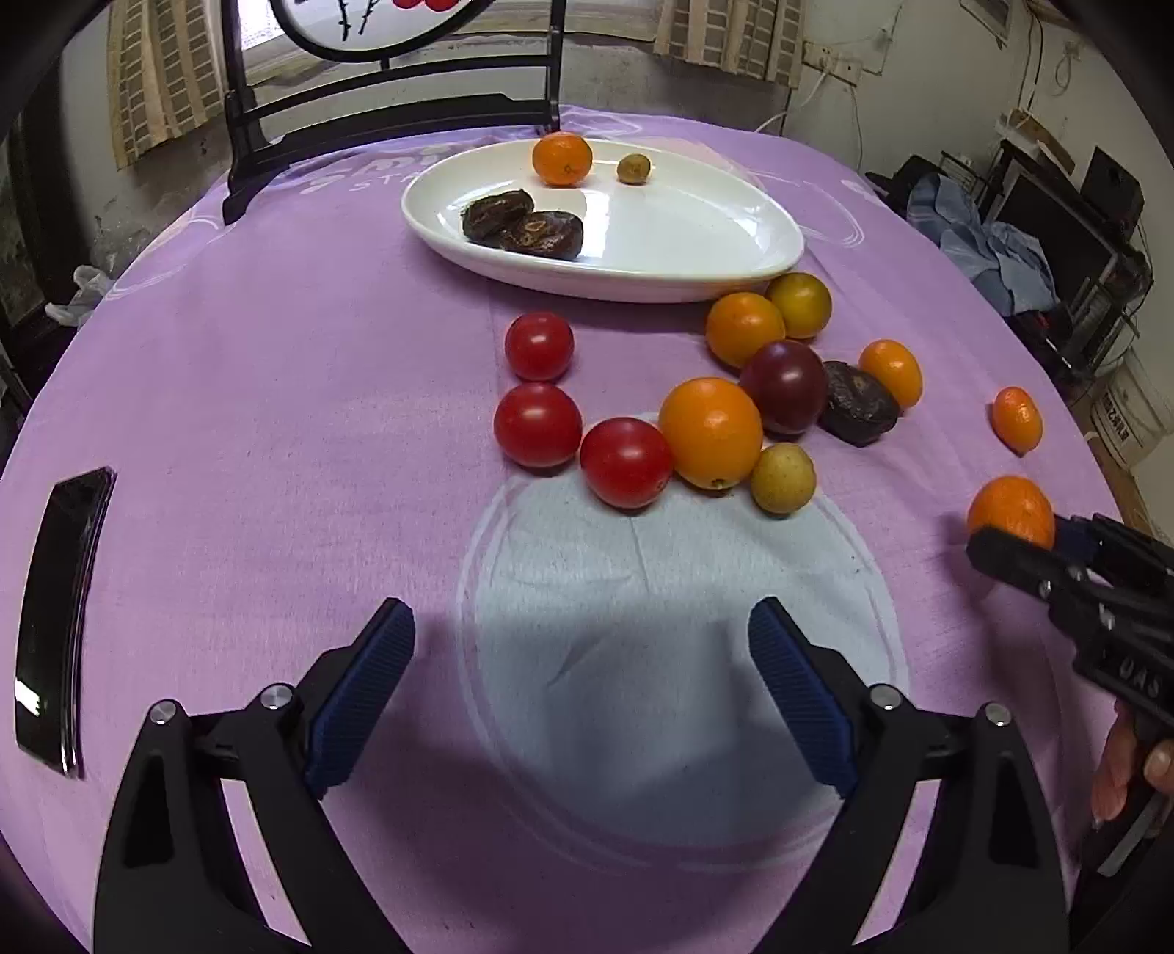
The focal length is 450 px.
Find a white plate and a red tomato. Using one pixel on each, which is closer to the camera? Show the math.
White plate: at (695, 233), depth ≈ 26.5 cm
Red tomato: at (625, 459), depth ≈ 13.8 cm
Depths: 13.8 < 26.5
Answer: red tomato
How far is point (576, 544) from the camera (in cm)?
14.6
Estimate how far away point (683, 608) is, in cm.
13.7
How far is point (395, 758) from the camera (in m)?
0.104
